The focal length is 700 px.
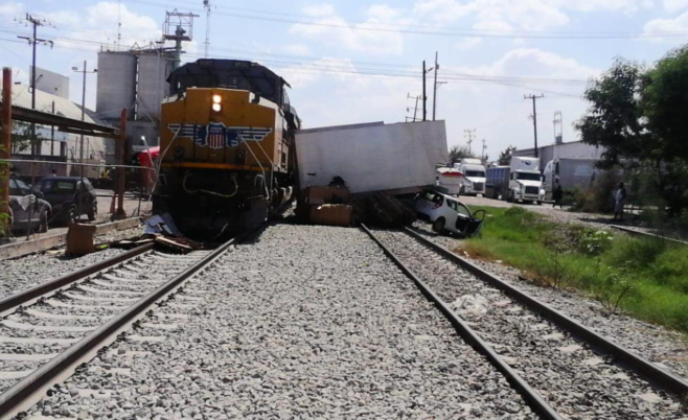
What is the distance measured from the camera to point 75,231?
500 inches

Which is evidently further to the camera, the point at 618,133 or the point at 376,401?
the point at 618,133

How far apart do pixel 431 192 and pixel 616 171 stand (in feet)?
61.7

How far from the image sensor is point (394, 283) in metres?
11.2

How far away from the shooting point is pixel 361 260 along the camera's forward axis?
14.0 metres

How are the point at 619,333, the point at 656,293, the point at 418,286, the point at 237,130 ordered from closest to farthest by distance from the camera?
the point at 619,333 → the point at 418,286 → the point at 656,293 → the point at 237,130

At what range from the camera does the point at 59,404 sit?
15.6 feet

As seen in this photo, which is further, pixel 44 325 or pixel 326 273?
pixel 326 273

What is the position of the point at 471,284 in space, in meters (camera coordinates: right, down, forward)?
(2.17, 1.27, 12.07)

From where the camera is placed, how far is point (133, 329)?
6993 millimetres

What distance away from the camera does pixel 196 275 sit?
1071 centimetres

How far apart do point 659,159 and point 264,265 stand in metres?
20.2

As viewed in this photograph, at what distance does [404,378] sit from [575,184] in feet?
156

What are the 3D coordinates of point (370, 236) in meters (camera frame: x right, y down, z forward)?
(0.73, 0.73, 19.24)

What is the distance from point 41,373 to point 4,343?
158 centimetres

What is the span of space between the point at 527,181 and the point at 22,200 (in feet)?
142

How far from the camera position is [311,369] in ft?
20.0

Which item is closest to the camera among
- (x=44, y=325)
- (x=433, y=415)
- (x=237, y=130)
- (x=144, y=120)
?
(x=433, y=415)

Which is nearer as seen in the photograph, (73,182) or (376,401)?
(376,401)

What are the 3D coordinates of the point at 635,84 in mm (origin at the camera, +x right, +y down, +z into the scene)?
(15294, -6625, 37261)

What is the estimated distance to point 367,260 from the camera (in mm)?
14059

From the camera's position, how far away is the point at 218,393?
208 inches

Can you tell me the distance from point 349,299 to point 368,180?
1445cm
